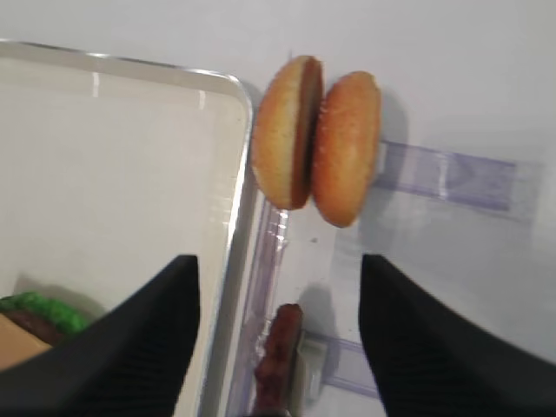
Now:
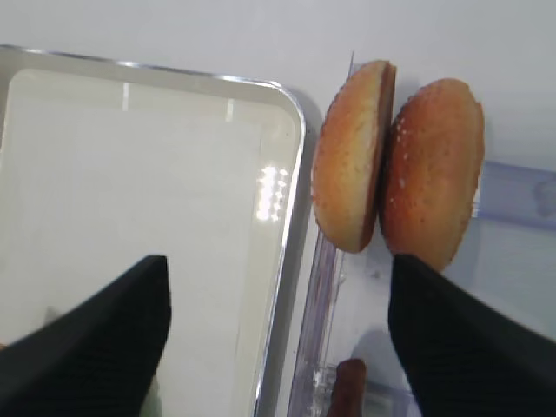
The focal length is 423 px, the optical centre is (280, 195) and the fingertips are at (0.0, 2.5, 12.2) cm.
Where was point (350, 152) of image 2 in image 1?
[279, 121]
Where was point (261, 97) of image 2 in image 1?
[217, 87]
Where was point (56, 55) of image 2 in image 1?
[30, 45]
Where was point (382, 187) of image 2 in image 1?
[310, 156]
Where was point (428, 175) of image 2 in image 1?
[339, 141]
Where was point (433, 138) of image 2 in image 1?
[342, 114]
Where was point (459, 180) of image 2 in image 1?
[361, 145]
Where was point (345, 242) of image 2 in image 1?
[278, 198]
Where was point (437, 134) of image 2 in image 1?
[345, 110]
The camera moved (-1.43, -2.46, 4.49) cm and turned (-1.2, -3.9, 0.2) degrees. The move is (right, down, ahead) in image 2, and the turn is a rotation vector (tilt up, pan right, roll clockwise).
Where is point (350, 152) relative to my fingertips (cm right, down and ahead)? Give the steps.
In image 1: (279, 121)
Lens distortion: small
With the camera's turn undone = (279, 121) rotated by (1.2, 3.9, -0.2) degrees = (308, 112)
Shift in x = 308 - 350 = -42 px
Pixels from centre = 308 - 280 = 28 px
Depth = (focal length * move right - pixels from centre * move ahead) / shift = (423 * (-1.43) - 28 * 4.49) / (-42) = (-604.89 - 125.72) / (-42) = -730.61 / (-42) = 17.4 cm
Right of the camera = (x - centre x) * depth / focal length = (350 - 280) * 17.4 / 423 = 2.9 cm
Down from the camera = (y - centre y) * depth / focal length = (152 - 195) * 17.4 / 423 = -1.8 cm
From the fingertips = (right, down, depth) - fingertips = (2.9, -1.8, 17.4) - (0.0, 2.5, 12.2) = (2.9, -4.3, 5.2) cm
If I closed now, would that point be between the fingertips? no
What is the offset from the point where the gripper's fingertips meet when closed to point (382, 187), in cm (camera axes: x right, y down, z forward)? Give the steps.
In image 1: (310, 156)
Lens distortion: small
With the camera's turn undone = (310, 156) rotated by (1.2, 3.9, -0.2) degrees = (339, 147)
Shift in x = 339 - 382 = -43 px
Pixels from centre = 339 - 280 = 59 px
Depth = (focal length * move right - pixels from centre * move ahead) / shift = (423 * (-1.43) - 59 * 4.49) / (-43) = (-604.89 - 264.91) / (-43) = -869.8 / (-43) = 20.2 cm
Right of the camera = (x - centre x) * depth / focal length = (382 - 280) * 20.2 / 423 = 4.9 cm
Down from the camera = (y - centre y) * depth / focal length = (187 - 195) * 20.2 / 423 = -0.4 cm
From the fingertips = (right, down, depth) - fingertips = (4.9, -0.4, 20.2) - (0.0, 2.5, 12.2) = (4.9, -2.9, 8.0) cm
If I closed now, would that point be between the fingertips? no
